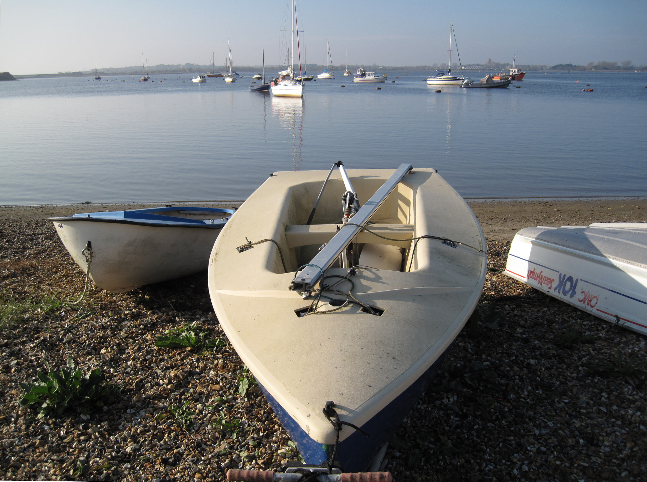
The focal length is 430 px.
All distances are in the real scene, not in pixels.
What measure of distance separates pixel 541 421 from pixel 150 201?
10107 millimetres

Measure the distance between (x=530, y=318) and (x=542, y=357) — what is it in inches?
29.5

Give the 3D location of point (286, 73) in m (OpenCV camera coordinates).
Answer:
(-4.30, -19.58, 50.81)

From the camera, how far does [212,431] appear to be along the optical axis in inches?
117

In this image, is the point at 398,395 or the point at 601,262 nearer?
the point at 398,395

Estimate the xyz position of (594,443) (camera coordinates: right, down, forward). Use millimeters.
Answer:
(1702, 1277, 2736)

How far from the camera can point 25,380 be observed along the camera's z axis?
348 centimetres

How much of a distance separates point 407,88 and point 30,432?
65839 millimetres

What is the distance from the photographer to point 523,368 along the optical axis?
3.52 meters

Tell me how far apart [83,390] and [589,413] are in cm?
358

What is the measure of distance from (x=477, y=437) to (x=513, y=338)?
1372mm

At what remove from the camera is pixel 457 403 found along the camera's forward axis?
10.4 feet

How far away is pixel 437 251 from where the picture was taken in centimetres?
338

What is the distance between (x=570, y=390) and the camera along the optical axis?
3.22m

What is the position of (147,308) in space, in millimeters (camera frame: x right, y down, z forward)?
(-1971, 750, 4859)

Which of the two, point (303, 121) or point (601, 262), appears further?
point (303, 121)

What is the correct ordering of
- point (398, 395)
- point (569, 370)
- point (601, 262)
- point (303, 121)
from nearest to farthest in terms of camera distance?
point (398, 395)
point (569, 370)
point (601, 262)
point (303, 121)

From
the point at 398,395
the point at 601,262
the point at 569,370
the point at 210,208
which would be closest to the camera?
the point at 398,395

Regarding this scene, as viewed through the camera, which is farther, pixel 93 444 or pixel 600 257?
pixel 600 257

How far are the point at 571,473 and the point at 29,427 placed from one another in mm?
3488

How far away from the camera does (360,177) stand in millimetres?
5441

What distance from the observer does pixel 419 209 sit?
14.0 feet

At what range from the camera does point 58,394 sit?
3.10 m
